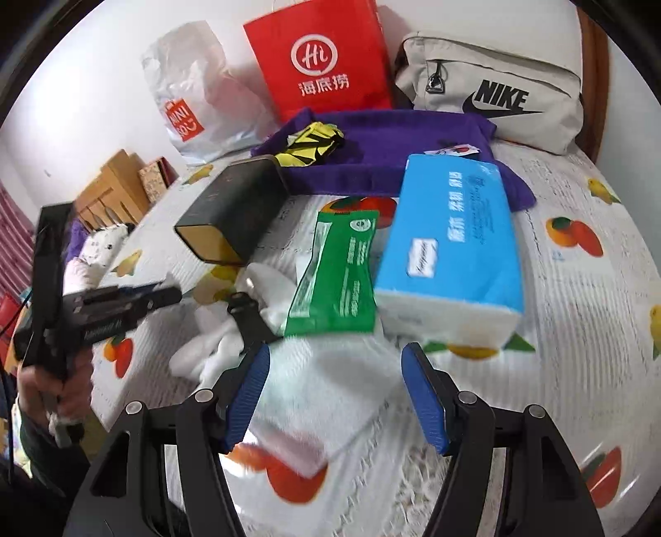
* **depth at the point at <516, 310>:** 110 mm
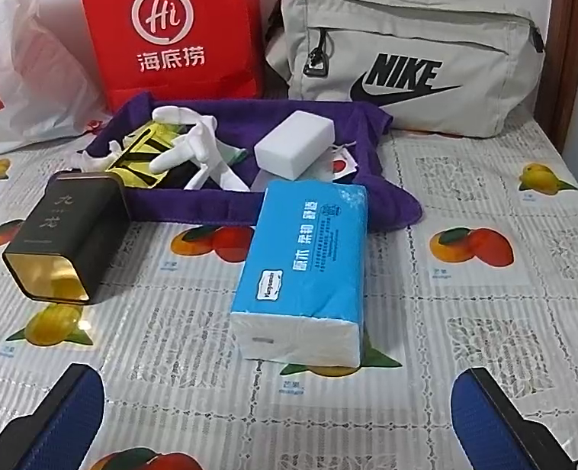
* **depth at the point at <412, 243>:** 430 mm
